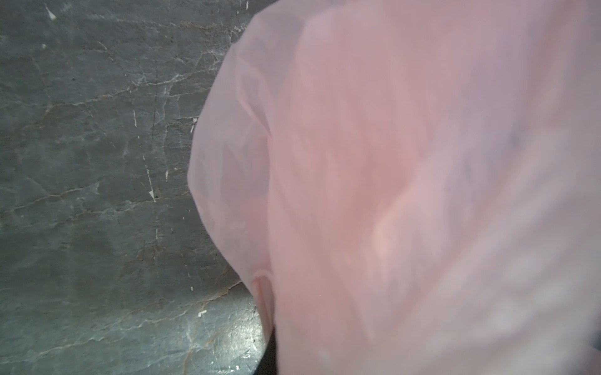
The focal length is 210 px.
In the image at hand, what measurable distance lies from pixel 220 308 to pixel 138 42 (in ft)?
0.50

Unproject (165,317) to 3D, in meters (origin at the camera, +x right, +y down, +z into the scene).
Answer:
(-0.074, 0.071, 0.116)

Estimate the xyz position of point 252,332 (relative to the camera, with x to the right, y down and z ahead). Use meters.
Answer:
(-0.028, 0.085, 0.125)

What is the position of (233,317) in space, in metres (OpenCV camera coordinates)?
(-0.039, 0.076, 0.124)

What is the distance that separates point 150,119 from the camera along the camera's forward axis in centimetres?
12.1

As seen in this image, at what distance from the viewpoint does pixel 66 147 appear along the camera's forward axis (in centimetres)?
11.1

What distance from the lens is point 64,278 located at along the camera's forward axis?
0.352 ft

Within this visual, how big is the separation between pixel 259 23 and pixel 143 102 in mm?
86

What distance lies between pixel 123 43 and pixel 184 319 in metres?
0.15

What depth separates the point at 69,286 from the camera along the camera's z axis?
107 mm

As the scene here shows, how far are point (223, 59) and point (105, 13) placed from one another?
6.6 cm

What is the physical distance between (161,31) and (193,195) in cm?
9.4

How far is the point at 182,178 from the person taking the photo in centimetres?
12.3

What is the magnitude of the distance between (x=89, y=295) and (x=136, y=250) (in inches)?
1.11

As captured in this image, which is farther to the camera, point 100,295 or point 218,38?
point 218,38

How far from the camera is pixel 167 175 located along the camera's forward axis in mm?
121

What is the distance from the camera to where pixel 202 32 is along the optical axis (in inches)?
5.14

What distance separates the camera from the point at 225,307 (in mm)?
123

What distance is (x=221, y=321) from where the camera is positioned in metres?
0.12
